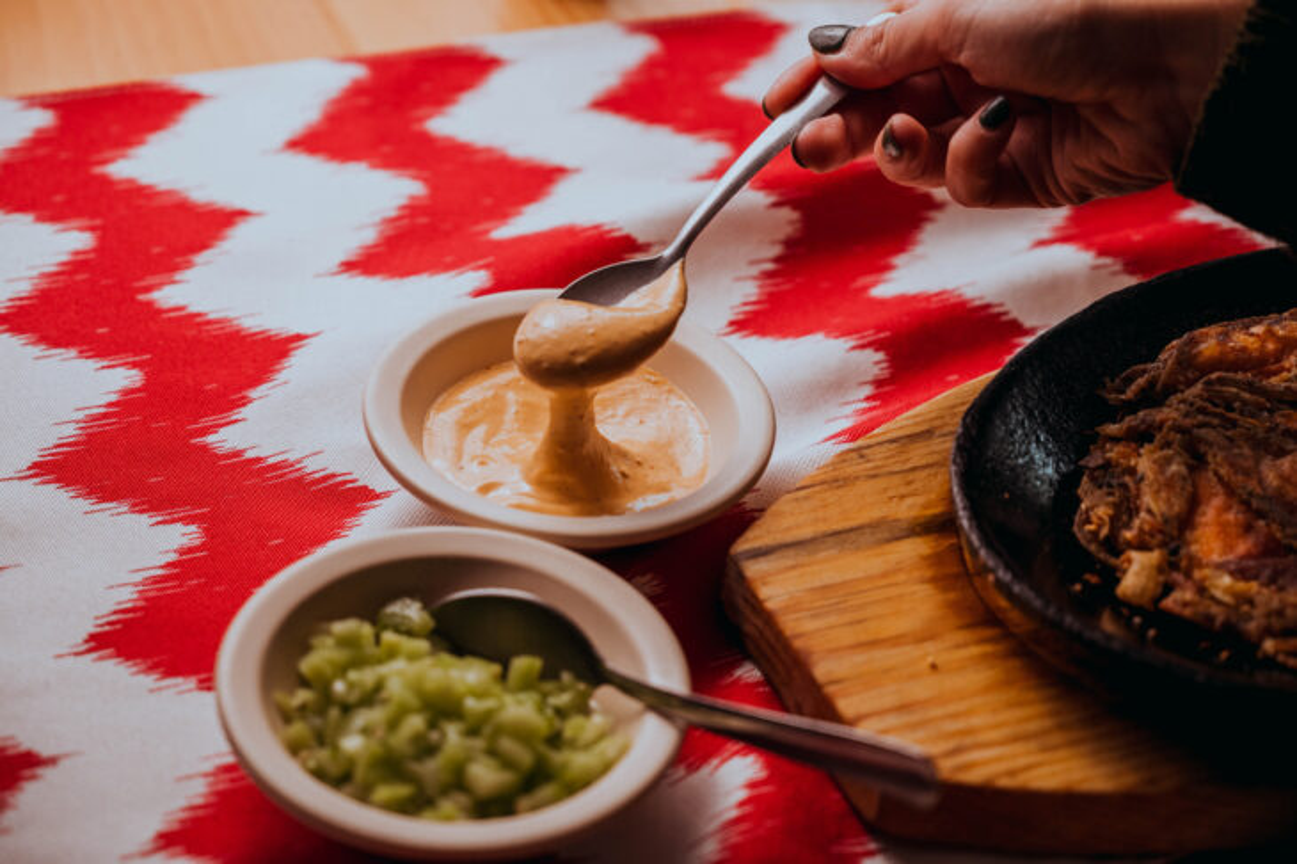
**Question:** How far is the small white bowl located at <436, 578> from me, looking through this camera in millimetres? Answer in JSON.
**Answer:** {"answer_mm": 480}

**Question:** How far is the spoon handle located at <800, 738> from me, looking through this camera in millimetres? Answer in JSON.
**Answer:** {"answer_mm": 433}

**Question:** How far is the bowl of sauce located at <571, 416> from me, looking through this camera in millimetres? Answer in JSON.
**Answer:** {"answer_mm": 520}

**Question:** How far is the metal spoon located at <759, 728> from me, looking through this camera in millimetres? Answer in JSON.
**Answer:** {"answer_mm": 435}

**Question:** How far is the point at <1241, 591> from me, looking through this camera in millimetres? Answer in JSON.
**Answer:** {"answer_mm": 484}

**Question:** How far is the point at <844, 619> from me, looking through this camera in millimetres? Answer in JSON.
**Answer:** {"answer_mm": 492}

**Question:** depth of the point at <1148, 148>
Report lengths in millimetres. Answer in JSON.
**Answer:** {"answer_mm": 592}

